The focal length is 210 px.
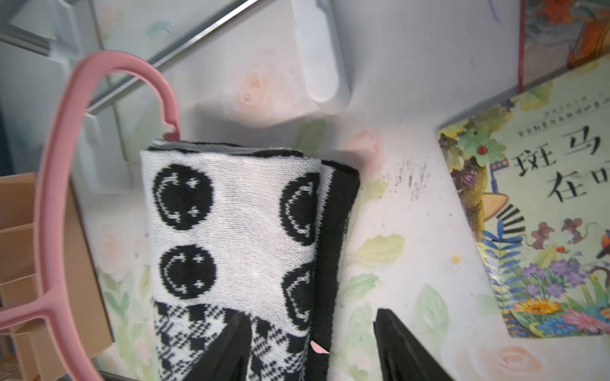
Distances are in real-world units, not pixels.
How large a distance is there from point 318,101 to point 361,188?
0.091 meters

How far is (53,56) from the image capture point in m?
0.308

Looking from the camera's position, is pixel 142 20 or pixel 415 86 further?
pixel 142 20

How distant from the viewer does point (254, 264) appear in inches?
7.94

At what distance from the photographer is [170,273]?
0.696 feet

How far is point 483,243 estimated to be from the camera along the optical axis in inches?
7.50

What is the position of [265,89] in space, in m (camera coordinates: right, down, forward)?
(-0.050, -0.120, 0.257)

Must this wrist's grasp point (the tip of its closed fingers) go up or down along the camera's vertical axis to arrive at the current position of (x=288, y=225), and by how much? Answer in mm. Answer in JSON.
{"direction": "up", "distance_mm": 28}

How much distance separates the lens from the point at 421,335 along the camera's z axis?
217 mm

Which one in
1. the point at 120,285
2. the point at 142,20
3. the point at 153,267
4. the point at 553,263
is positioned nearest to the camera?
the point at 553,263

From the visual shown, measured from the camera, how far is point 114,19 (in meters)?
0.343

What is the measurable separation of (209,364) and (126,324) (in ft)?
1.586

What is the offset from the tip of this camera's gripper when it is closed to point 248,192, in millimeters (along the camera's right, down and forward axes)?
(-53, -54, 94)

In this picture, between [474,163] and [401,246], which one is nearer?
[474,163]

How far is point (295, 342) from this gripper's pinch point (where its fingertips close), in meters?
0.133

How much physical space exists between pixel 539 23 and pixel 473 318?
238 mm

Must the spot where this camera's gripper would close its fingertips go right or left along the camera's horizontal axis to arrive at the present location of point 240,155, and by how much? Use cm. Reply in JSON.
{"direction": "left", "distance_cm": 5.9}

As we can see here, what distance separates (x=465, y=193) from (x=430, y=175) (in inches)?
1.26

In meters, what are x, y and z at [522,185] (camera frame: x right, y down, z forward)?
(0.176, -0.009, 0.176)

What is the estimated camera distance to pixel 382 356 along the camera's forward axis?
0.281ft

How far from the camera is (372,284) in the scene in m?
0.228

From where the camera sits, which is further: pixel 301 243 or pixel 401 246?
pixel 401 246

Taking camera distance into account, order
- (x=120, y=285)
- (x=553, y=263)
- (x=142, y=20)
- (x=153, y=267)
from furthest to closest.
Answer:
1. (x=120, y=285)
2. (x=142, y=20)
3. (x=153, y=267)
4. (x=553, y=263)

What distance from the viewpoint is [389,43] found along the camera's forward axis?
8.09 inches

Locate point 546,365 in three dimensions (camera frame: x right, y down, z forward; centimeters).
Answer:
(20.7, 13.6, 18.4)

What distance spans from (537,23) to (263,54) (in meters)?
0.250

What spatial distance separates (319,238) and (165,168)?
156 millimetres
